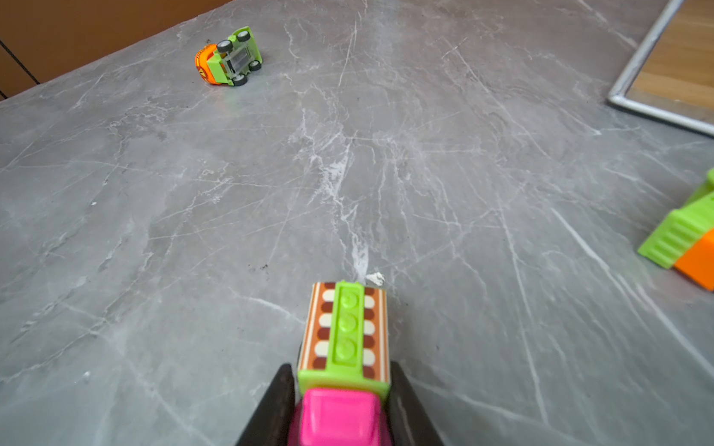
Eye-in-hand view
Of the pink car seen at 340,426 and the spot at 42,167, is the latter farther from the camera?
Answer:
yes
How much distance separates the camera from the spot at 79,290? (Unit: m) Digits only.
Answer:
0.14
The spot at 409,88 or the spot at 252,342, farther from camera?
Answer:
spot at 409,88
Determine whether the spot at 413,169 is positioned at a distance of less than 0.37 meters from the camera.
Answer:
yes
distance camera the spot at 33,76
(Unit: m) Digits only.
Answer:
0.32
